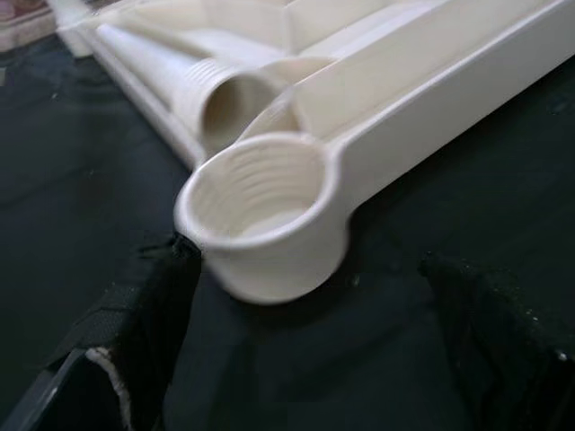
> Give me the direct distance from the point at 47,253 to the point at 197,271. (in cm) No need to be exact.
13 cm.
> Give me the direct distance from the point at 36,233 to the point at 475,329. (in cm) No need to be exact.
22 cm.
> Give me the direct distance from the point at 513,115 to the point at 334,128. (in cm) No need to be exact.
9 cm.
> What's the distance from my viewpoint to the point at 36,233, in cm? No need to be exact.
20 cm.
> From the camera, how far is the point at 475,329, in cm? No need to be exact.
8 cm.
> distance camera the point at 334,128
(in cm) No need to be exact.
16 cm.
